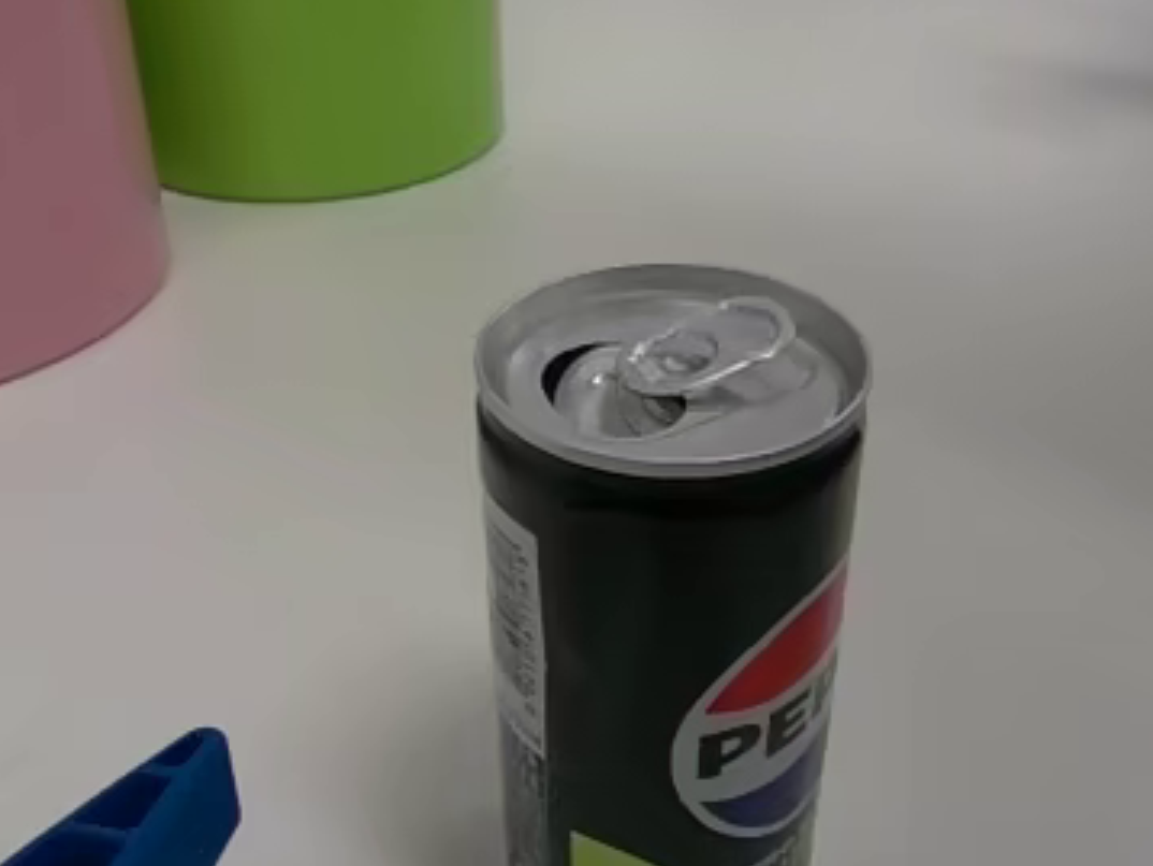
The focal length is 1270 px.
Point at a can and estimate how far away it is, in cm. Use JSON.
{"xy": [671, 619], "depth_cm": 15.8}
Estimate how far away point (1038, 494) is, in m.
0.317
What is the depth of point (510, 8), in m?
0.660
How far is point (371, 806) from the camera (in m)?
0.229
